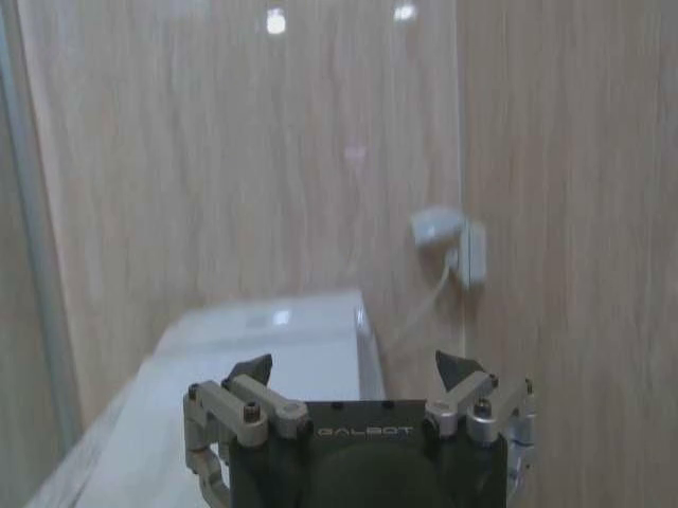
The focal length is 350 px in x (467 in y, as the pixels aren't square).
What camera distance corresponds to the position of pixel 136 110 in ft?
2.60

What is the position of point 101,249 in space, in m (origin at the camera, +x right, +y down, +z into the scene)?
(-0.585, -0.019, 0.814)

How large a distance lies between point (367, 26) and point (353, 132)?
183 mm

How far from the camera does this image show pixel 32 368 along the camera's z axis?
0.79 m

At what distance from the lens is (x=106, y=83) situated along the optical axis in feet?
2.58

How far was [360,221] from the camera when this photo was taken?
0.83 metres

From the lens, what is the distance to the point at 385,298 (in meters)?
0.85

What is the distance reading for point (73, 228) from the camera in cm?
80.8

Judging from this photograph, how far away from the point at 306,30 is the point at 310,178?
255 millimetres

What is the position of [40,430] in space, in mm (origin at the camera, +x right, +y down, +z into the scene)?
(-726, 307, 806)

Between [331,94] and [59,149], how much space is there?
0.65 m

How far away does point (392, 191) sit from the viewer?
823mm

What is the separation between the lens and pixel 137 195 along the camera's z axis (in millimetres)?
808

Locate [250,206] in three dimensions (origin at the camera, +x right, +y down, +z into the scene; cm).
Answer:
(-22.3, -9.6, 82.1)

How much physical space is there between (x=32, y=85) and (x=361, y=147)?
0.77 m

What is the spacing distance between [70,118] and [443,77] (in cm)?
87.6

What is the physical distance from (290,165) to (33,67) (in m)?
0.61

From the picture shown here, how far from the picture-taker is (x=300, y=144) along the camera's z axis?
0.81 meters
